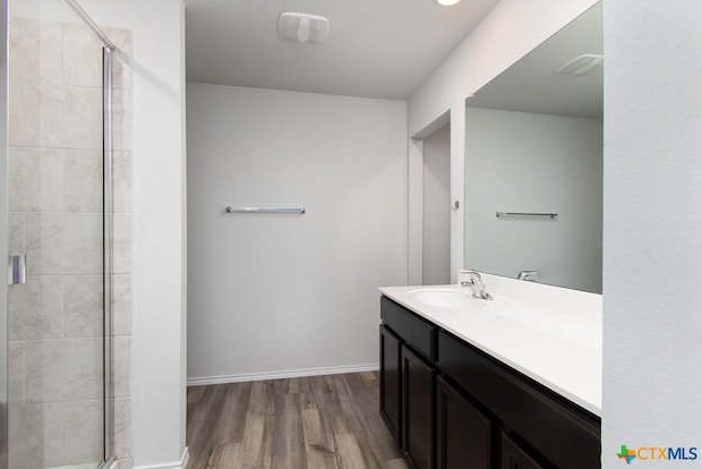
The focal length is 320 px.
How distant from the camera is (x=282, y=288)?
8.71 feet

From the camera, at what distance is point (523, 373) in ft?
2.56

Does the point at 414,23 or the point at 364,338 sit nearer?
the point at 414,23

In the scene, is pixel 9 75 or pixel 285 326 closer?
pixel 9 75

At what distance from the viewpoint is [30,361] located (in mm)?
1179

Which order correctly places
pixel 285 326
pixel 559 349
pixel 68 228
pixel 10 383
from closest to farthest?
pixel 559 349, pixel 10 383, pixel 68 228, pixel 285 326

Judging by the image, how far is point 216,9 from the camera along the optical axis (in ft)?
5.63

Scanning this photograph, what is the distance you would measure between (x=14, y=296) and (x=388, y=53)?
2221 millimetres

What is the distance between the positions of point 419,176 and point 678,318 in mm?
2556

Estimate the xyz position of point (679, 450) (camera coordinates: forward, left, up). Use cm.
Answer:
(35, -35, -23)

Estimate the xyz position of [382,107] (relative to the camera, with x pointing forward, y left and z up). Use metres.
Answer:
(2.83, -0.27, 1.11)

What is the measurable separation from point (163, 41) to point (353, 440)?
7.63 feet

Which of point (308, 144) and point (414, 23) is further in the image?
point (308, 144)

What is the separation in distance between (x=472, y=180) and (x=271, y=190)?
155 centimetres

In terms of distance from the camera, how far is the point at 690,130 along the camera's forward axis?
34 centimetres

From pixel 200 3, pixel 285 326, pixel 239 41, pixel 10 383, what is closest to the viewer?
pixel 10 383

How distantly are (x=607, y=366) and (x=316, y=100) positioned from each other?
2.70m

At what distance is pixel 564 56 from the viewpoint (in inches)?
51.6

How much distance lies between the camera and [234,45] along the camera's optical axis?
2036mm

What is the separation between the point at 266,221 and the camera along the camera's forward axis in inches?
104

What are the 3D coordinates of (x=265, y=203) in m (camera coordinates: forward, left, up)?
(2.62, 0.69, 0.25)

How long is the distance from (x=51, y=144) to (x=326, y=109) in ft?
6.17

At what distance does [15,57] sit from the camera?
42.6 inches
